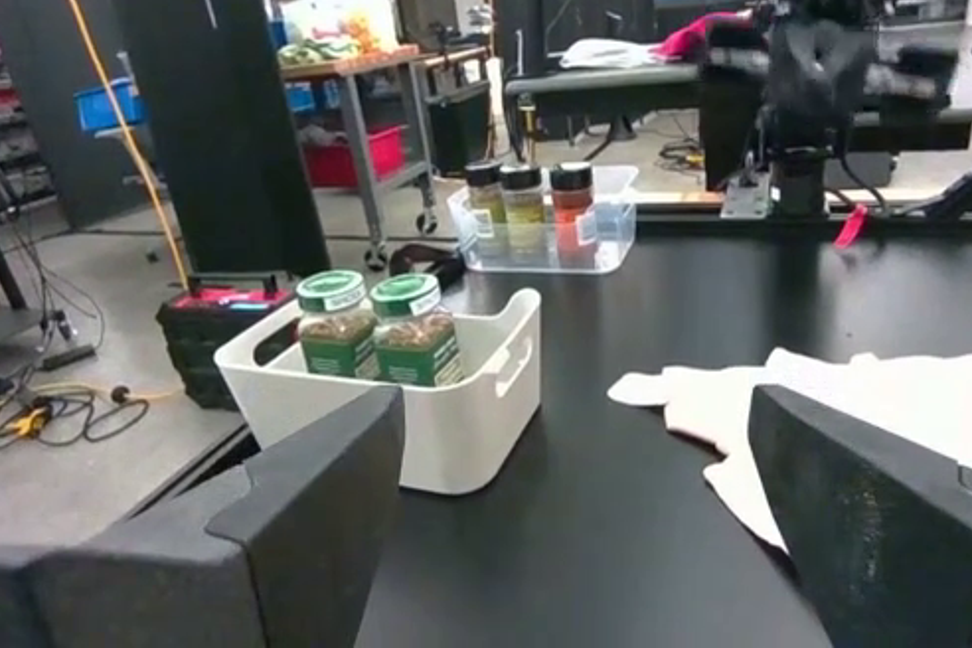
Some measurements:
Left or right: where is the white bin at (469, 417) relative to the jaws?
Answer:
left
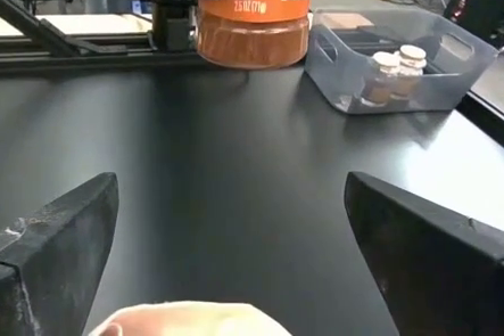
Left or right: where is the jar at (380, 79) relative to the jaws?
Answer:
right
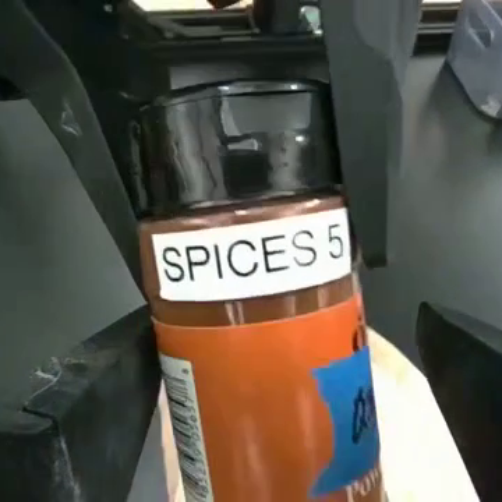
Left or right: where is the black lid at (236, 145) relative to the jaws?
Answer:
left
